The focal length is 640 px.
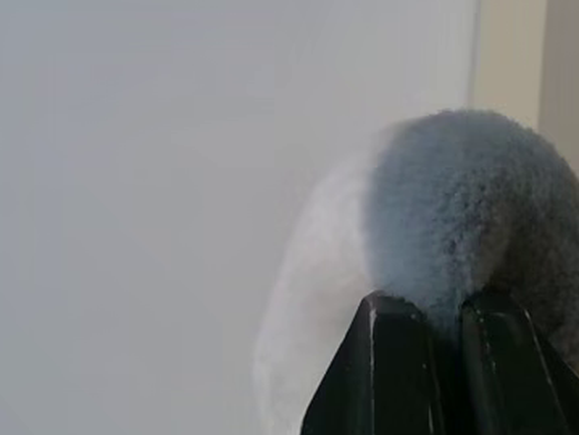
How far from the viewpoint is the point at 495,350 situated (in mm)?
70

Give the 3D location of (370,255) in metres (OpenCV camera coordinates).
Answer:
(0.012, 0.005, 0.090)

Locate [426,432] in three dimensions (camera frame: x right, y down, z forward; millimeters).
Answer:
(14, 21, 61)

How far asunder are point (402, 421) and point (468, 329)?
0.058 feet

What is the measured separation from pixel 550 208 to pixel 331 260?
34mm

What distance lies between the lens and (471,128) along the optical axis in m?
0.096

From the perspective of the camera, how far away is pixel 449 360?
0.078 m

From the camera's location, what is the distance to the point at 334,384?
0.240ft

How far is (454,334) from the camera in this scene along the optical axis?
8.0cm

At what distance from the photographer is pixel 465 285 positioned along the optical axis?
82 millimetres

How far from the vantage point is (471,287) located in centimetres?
8.2

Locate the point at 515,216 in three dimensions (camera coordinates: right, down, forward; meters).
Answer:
(0.032, 0.000, 0.088)

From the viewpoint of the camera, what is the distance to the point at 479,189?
0.287 ft

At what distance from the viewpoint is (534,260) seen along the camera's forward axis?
0.294 feet
